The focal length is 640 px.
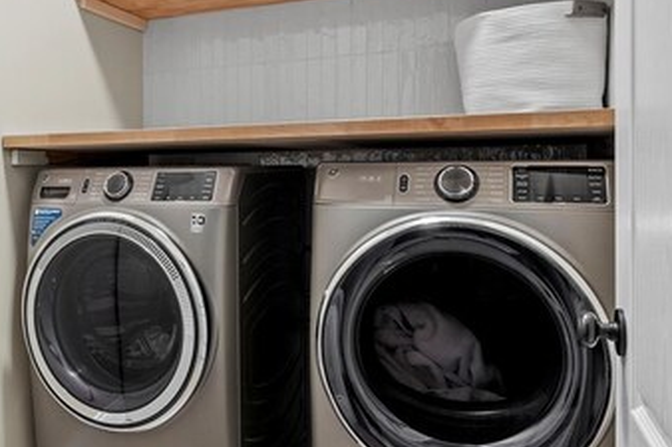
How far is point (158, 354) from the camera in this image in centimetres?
172

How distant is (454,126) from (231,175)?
1.86ft

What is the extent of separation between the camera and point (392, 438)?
154 cm

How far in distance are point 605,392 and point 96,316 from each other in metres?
1.24

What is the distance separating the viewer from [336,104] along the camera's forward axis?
2314 millimetres

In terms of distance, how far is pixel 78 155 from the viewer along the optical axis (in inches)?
78.7

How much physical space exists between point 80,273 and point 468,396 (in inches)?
41.8

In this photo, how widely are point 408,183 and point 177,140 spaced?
2.05 feet

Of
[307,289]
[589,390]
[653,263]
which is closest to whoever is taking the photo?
[653,263]

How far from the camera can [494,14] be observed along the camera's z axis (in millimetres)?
1798

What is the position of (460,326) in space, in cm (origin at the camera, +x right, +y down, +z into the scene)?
(28, 24, 163)

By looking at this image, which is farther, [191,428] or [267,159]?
[267,159]

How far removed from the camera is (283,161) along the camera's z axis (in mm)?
2295

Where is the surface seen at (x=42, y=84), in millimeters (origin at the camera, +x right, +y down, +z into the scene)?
(-930, -441, 1876)

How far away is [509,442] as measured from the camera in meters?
1.52

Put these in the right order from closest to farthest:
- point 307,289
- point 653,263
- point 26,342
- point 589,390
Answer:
point 653,263, point 589,390, point 26,342, point 307,289

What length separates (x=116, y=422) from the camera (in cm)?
167

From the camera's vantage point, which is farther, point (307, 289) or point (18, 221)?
point (307, 289)

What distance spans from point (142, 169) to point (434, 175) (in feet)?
2.57

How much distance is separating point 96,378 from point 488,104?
132 centimetres

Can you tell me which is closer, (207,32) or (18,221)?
(18,221)

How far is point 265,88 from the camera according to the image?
2.37 meters

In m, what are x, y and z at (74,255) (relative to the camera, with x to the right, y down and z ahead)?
(-0.74, 0.09, 1.71)
